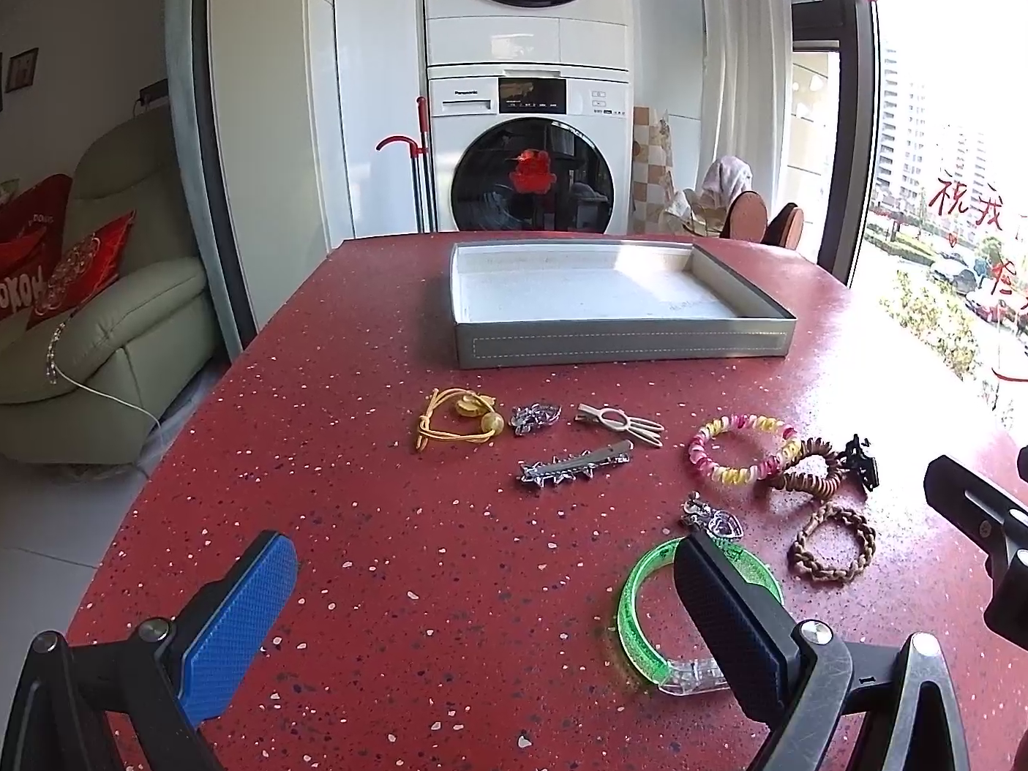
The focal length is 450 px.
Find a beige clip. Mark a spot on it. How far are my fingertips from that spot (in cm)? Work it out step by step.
Where the fingertips would meet: at (481, 521), depth ≈ 13.1 cm
Beige clip: at (621, 420), depth ≈ 27.0 cm
Ahead = object depth - fingertip depth = 27.0 - 13.1 = 13.9 cm
Right of the fingertips ≈ 8.6 cm
Down from the fingertips ≈ -2.4 cm
Straight-line distance = √(ahead² + right² + down²) = √(13.9² + 8.6² + (-2.4)²) = 16.5 cm
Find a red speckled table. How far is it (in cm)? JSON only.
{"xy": [405, 636], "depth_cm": 16.4}
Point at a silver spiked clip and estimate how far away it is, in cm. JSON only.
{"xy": [573, 466], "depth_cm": 23.1}
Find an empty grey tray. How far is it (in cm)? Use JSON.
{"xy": [617, 336], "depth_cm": 31.2}
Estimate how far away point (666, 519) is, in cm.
20.7
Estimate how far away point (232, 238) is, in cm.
99.1
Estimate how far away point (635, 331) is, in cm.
31.0
